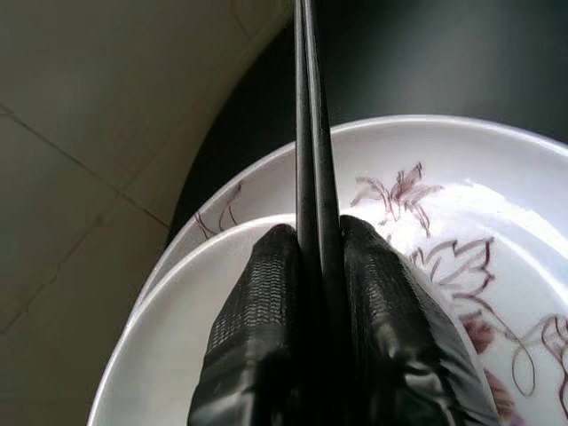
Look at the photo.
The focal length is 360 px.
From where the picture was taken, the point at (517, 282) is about twelve centimetres away.
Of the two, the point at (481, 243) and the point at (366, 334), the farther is the point at (481, 243).
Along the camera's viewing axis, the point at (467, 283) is thirteen centimetres out.
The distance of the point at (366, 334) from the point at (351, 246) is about two centimetres.
